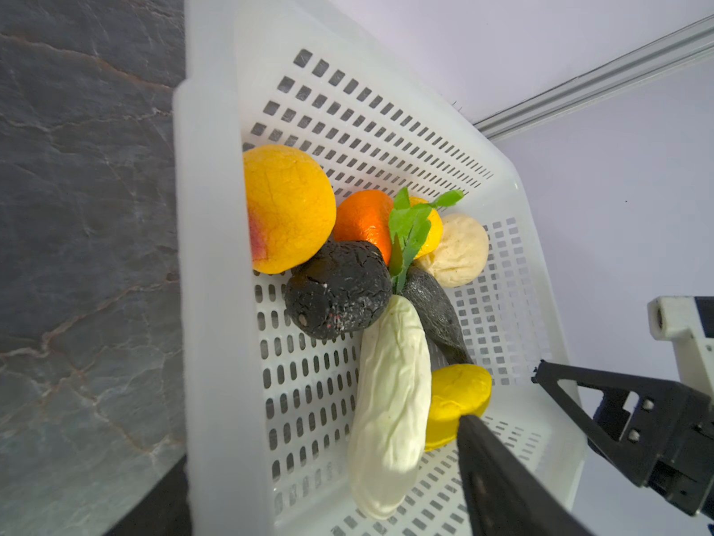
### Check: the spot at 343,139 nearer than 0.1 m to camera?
No.

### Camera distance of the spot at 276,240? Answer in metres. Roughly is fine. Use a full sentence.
The depth of the spot at 276,240 is 0.14 m.

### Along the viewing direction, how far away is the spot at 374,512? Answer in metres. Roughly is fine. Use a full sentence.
The distance from the camera to the spot at 374,512 is 0.17 m.

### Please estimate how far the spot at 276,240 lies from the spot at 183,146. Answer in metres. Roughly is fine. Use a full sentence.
A straight line from the spot at 276,240 to the spot at 183,146 would be 0.07 m long.

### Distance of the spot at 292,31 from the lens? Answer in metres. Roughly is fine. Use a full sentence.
The spot at 292,31 is at a depth of 0.12 m.

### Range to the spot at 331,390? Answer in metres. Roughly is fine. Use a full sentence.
In camera coordinates, the spot at 331,390 has a depth of 0.22 m.

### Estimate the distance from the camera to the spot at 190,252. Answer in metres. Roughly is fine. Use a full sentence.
The camera is separated from the spot at 190,252 by 0.07 m.

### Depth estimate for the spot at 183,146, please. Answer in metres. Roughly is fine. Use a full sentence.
The spot at 183,146 sits 0.07 m from the camera.

